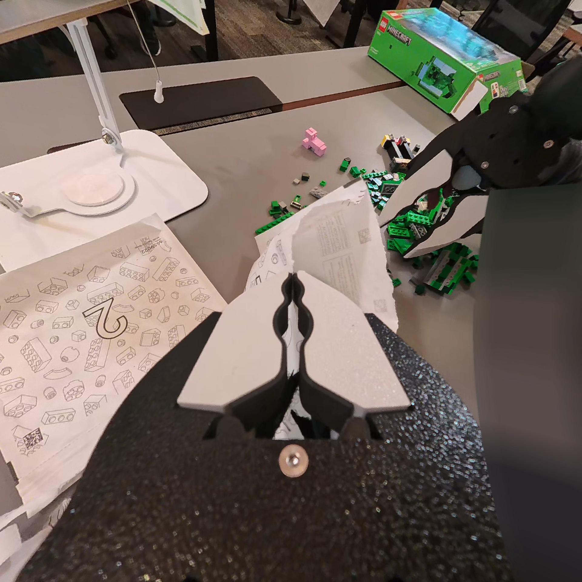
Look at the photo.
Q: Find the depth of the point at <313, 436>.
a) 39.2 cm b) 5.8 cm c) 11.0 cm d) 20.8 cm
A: d
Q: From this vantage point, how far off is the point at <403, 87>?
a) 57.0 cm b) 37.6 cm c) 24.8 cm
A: a
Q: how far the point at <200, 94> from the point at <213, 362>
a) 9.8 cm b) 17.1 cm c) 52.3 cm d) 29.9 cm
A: c
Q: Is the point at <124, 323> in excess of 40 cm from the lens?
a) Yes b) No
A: b
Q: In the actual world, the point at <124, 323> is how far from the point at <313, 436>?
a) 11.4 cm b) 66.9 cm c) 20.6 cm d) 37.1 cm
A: c
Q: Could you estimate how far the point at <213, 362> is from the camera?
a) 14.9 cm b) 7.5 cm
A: b
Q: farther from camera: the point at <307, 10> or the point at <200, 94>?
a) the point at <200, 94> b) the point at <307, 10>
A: b
